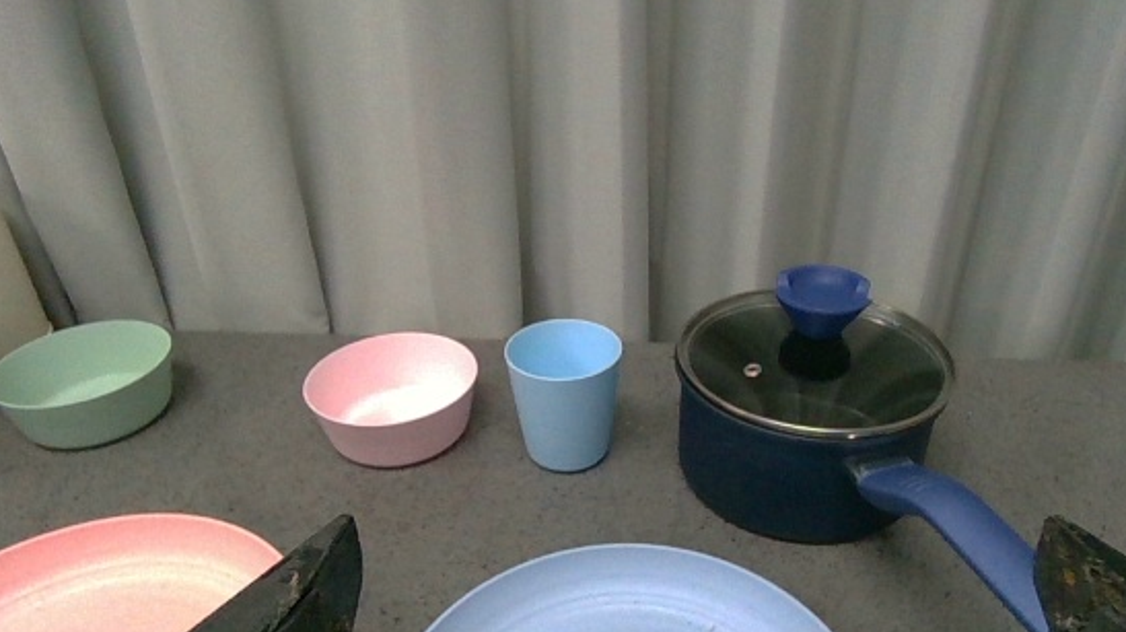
- Seen from the wrist camera, is moving the pink bowl seen at 388,396 toward the blue cup a move to the right or to the left? Format: JSON
- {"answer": "right"}
- Is the pink bowl seen at 388,396 too wide relative to a 7 cm gripper opening? Format: JSON
- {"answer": true}
- Using the green bowl seen at 99,369 as the anchor, say whether the blue cup is right or left of it in the image. Format: JSON
- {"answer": "right"}
- Would the blue cup turn out too wide for fingers spreading to 10 cm? Format: JSON
- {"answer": false}
